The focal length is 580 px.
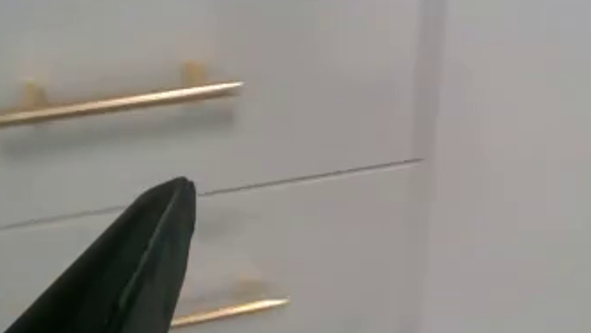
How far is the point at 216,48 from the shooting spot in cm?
37.7

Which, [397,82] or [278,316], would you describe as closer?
[397,82]

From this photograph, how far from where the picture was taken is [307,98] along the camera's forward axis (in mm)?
416

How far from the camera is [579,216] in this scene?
56.4 cm

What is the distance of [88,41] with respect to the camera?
1.174 feet

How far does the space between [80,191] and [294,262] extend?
0.190 m

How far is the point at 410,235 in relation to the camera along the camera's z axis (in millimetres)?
533

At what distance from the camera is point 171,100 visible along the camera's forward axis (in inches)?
15.37

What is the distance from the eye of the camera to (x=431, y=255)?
22.05 inches

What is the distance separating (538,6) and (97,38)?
0.286 m

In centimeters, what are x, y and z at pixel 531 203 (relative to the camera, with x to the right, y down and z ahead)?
(22.8, 3.6, 53.5)

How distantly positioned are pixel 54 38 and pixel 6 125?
67mm

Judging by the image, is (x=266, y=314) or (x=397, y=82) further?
(x=266, y=314)

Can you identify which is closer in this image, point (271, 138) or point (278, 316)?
point (271, 138)

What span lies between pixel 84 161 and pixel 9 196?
0.193 ft

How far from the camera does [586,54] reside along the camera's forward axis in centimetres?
42.7

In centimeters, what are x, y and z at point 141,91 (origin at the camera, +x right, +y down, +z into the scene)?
(-9.6, -4.7, 38.9)

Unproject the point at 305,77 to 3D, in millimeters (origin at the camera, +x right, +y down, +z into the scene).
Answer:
(8, -60, 404)

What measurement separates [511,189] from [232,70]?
11.17 inches

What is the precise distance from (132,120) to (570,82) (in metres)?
0.330

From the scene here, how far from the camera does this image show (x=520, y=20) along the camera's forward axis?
1.305ft
